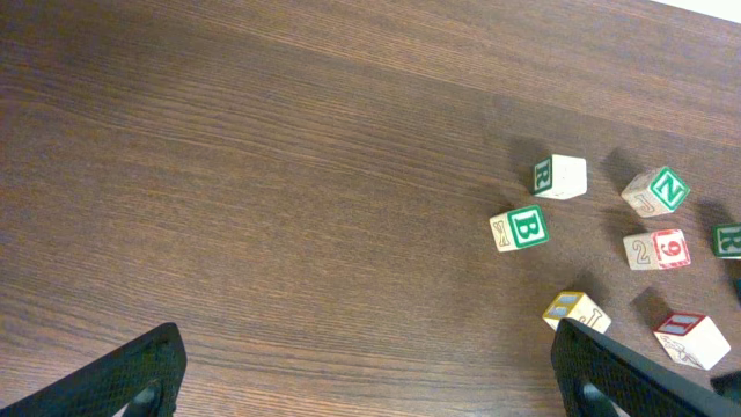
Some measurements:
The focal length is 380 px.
lateral move to align with the pale block at (696, 345) - right: 259 mm
jaw tips to the pale block at (696, 345) forward along the approach axis - 148 mm
Image up/down needed from the gripper's centerline for the pale block at (696, 345) - down
